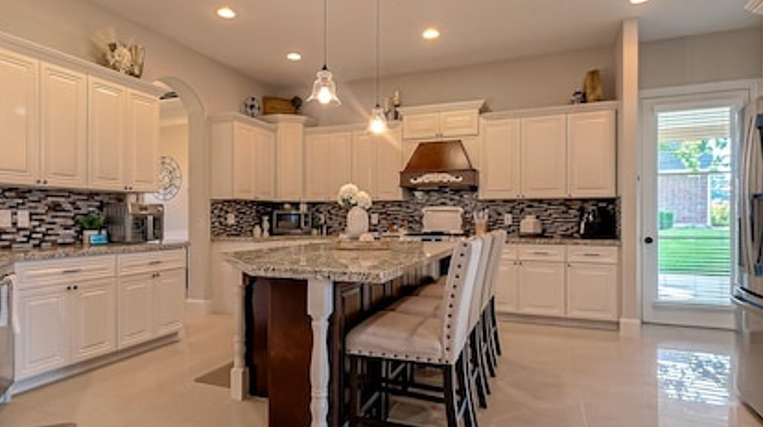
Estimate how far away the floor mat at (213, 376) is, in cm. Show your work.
Endpoints: (195, 381), (232, 364)
Real size ≈ 28.3 cm
Size in the image = sqrt((232 - 195)^2 + (381 - 364)^2) = 41 px
Focal length ≈ 480 px
Depth = focal length * real size / size in the image = 480 * 28.3 / 41 = 331.3 cm
